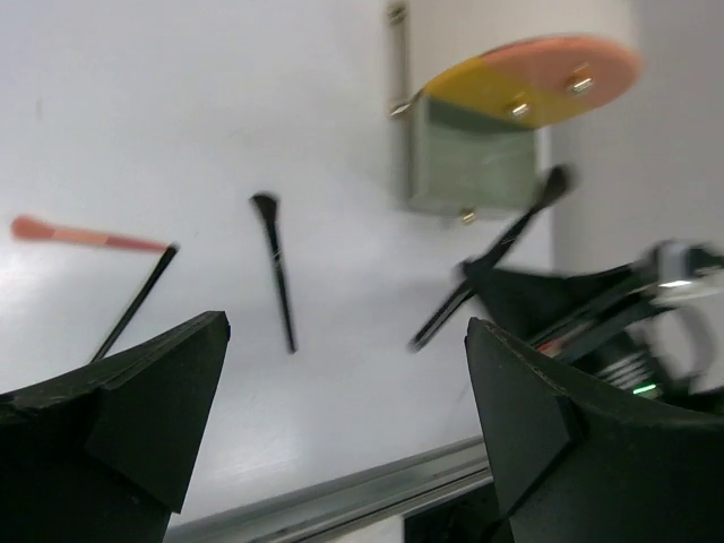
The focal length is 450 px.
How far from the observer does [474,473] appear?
0.66 meters

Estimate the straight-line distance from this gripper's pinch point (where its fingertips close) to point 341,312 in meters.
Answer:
0.38

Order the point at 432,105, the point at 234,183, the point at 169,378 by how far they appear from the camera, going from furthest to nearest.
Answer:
the point at 432,105 → the point at 234,183 → the point at 169,378

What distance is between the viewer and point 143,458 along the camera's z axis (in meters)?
0.10

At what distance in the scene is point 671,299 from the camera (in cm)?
30.2

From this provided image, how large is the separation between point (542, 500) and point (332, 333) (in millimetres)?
440

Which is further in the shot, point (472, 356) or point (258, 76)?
point (258, 76)

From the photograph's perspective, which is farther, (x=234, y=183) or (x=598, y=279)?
(x=234, y=183)

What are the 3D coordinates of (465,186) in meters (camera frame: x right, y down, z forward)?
(0.125, -0.108, 0.536)

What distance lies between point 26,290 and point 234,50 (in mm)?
303

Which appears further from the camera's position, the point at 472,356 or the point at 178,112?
the point at 178,112

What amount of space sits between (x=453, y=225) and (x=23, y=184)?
1.615 ft

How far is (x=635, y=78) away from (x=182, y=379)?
53.6 cm

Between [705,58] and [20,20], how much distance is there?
0.82 meters

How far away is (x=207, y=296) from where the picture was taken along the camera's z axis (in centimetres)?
44.0

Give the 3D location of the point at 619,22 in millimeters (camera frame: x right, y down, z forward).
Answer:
(237, -234, 405)

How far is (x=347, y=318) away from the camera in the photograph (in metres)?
0.53

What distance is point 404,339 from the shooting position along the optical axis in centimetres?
58.0

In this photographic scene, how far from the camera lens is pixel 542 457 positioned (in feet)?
0.28

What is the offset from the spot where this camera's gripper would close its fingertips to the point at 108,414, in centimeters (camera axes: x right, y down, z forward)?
(-4.1, 0.9, -6.8)

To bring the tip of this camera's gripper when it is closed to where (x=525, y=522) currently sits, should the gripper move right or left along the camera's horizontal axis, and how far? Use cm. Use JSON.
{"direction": "right", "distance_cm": 4.1}

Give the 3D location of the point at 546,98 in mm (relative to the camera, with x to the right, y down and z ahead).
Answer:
(205, -196, 490)

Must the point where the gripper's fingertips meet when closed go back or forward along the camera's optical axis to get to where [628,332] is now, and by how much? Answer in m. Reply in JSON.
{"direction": "forward", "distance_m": 0.150}

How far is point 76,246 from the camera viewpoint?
379mm

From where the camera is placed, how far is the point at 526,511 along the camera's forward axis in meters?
0.10

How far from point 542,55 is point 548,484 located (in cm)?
42.0

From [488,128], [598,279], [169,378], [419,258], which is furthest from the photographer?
[419,258]
